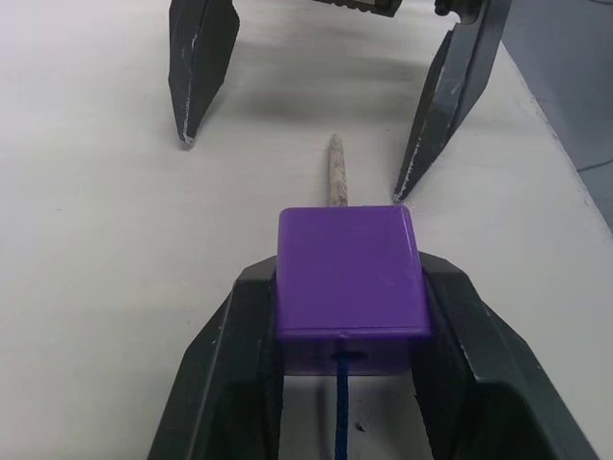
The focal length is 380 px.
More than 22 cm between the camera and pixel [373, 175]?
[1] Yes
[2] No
2
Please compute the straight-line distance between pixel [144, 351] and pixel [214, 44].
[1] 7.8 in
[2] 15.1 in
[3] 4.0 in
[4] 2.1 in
3
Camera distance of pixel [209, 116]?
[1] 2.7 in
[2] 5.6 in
2
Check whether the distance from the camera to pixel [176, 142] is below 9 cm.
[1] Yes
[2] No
2
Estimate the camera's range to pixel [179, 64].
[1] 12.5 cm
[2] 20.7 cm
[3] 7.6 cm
1
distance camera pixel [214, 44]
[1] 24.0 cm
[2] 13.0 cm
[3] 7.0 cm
2
